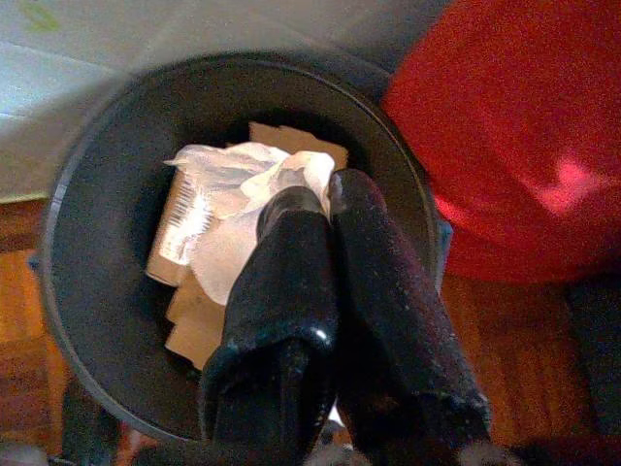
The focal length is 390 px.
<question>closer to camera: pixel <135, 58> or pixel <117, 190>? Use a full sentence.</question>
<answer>In the comparison between pixel <135, 58> and pixel <117, 190>, the closer to the camera is pixel <135, 58>.</answer>
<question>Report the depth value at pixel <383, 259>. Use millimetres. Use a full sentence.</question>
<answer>As far as I can tell, pixel <383, 259> is 62 millimeters from the camera.</answer>
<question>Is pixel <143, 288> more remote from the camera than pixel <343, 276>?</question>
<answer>yes</answer>
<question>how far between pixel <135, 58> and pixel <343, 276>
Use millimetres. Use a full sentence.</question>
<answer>Taking depth into account, pixel <135, 58> and pixel <343, 276> are 271 millimeters apart.</answer>
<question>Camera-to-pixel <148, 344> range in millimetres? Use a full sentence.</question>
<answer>The scene depth at pixel <148, 344> is 382 millimeters.</answer>
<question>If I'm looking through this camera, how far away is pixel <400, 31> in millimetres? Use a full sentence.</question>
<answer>From the viewpoint of this photo, pixel <400, 31> is 295 millimeters away.</answer>
